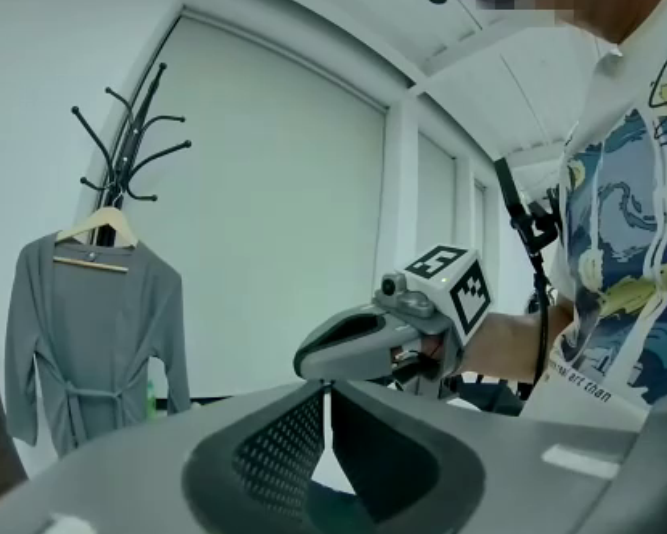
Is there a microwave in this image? no
Does the surface at (333, 145) appear deeper in the image than the coat rack? yes
